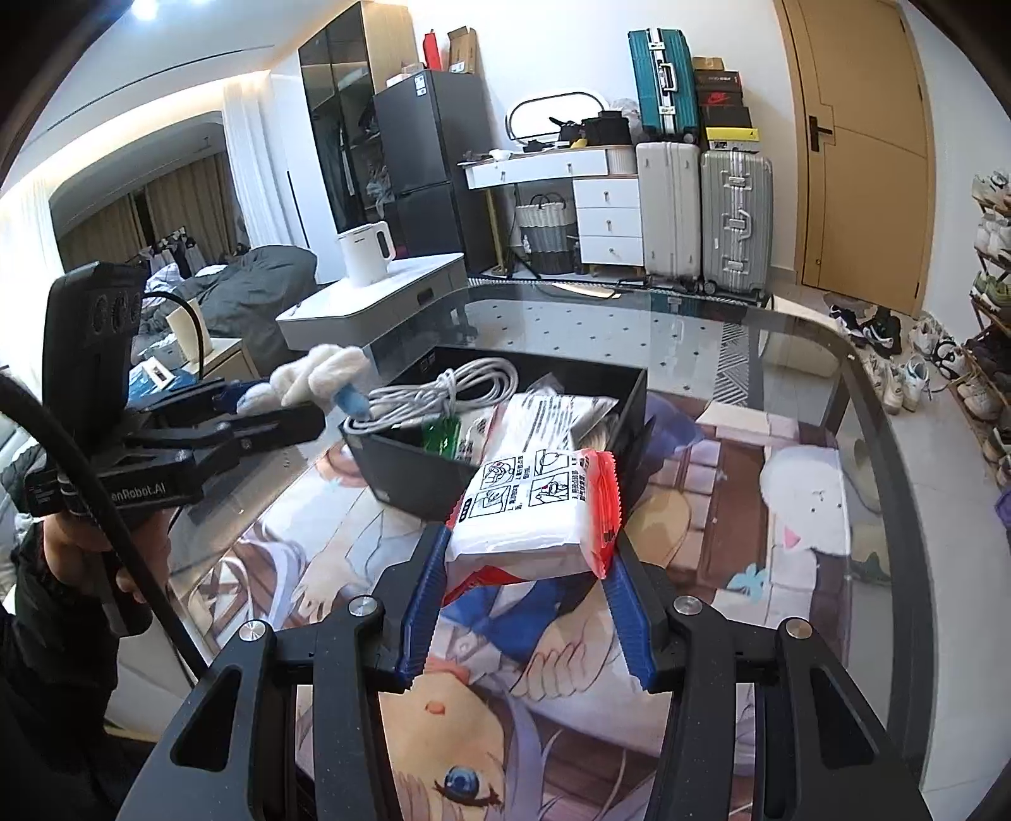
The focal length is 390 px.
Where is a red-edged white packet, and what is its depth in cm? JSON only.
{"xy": [542, 514], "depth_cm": 11.3}
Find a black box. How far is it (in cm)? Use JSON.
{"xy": [423, 483], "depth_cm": 23.0}
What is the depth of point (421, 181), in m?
1.958
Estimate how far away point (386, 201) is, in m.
2.210
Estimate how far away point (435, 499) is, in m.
0.237
